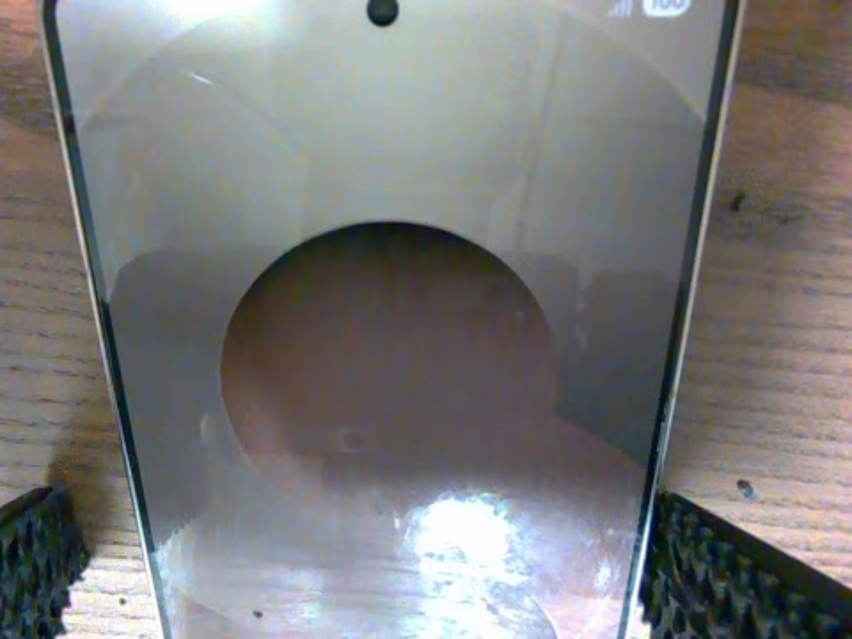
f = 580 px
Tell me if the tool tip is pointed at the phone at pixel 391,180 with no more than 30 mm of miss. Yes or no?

No.

